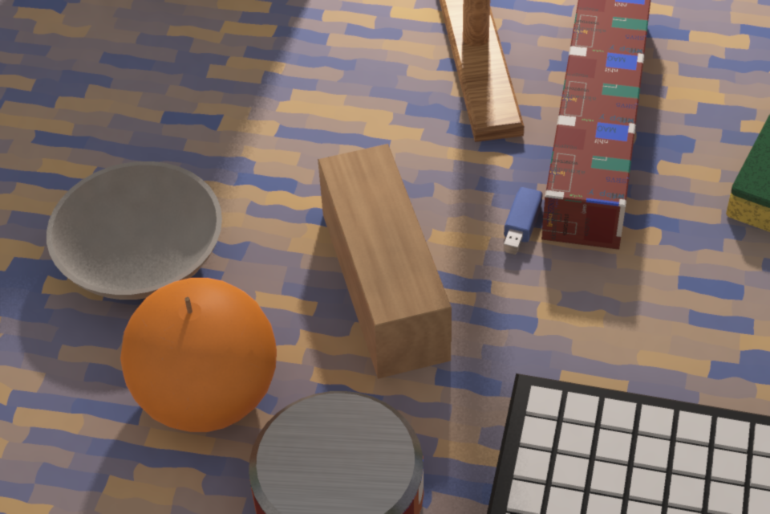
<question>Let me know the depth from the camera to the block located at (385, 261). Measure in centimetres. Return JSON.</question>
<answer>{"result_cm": 78.5}</answer>
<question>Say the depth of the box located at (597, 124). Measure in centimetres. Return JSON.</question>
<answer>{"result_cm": 85.7}</answer>
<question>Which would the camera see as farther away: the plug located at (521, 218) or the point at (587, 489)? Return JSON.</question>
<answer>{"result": "plug located at (521, 218)"}</answer>
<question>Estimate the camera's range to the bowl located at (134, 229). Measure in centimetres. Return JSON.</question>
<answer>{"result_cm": 86.2}</answer>
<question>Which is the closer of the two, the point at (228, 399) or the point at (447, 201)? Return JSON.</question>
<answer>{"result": "point at (228, 399)"}</answer>
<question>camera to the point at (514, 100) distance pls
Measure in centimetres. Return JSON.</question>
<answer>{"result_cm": 90.8}</answer>
